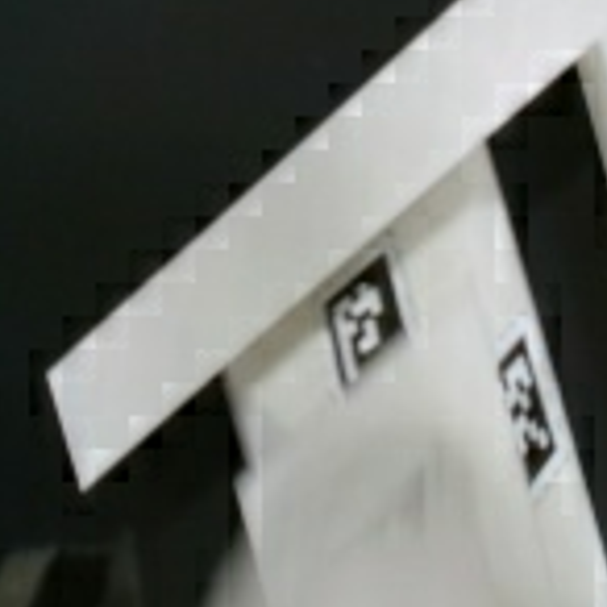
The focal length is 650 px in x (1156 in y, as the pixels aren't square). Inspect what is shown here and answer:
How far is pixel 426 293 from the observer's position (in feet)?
0.591

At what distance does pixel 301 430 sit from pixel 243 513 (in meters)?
0.029

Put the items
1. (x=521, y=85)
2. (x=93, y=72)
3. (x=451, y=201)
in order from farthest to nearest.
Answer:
(x=93, y=72) → (x=451, y=201) → (x=521, y=85)

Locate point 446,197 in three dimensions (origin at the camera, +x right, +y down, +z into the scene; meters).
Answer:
(0.039, -0.016, 0.177)

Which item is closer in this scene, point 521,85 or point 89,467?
point 521,85

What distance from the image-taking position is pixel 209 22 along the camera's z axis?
0.200 metres

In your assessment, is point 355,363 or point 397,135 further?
point 355,363

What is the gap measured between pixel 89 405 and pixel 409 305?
0.285 ft

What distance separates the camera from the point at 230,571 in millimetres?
212

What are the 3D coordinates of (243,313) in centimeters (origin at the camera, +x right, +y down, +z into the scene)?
(-1.6, 0.1, 17.3)

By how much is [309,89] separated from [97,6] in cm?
6.7

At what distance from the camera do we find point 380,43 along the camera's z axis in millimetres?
191

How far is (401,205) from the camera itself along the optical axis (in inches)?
6.43

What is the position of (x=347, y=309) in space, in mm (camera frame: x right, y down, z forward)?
(12, 1, 183)

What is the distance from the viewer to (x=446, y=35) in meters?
0.158

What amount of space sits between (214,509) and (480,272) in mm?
93

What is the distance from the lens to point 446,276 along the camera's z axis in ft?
0.586

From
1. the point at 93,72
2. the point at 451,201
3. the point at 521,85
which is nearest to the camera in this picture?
the point at 521,85

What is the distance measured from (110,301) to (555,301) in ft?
0.445

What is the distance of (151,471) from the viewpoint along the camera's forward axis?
0.214 meters

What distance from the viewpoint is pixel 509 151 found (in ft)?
0.610

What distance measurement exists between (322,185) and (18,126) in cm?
10.5

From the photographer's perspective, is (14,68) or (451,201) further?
(14,68)
